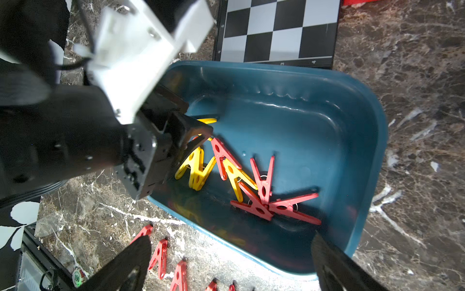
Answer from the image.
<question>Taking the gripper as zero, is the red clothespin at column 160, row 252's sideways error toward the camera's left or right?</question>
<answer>Left</answer>
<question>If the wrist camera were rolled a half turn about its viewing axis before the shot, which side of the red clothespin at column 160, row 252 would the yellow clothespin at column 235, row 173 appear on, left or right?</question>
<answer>Left</answer>
